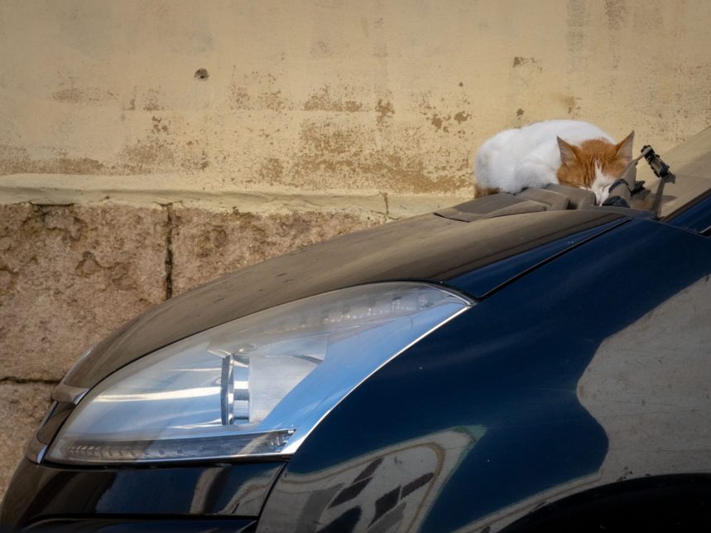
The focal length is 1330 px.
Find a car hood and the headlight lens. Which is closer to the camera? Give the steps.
Car hood: at (355, 264), depth ~ 210.0 cm
Headlight lens: at (250, 377), depth ~ 184.9 cm
Compare the depths: 184.9 < 210.0
Closer: headlight lens
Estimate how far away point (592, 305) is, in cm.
177.6
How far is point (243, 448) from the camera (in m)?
1.77
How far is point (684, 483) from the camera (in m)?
1.71
